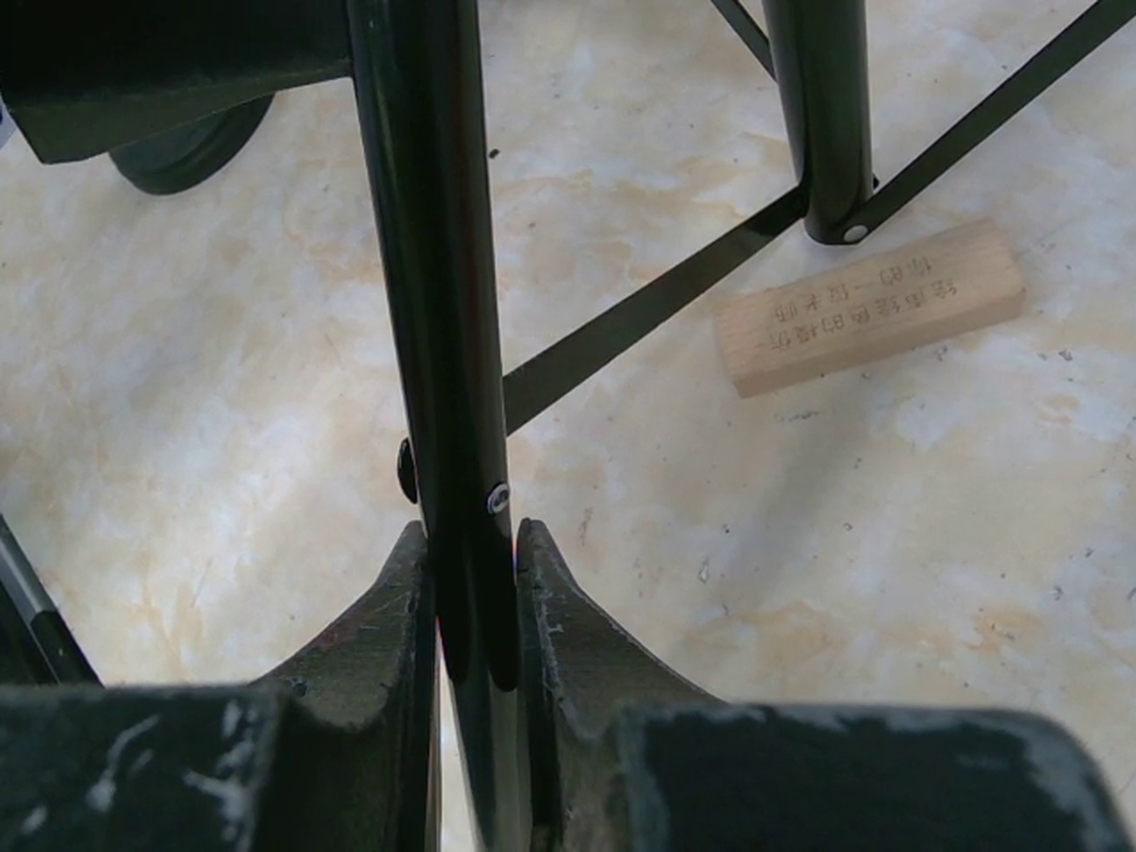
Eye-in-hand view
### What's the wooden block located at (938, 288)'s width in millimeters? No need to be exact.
26 mm

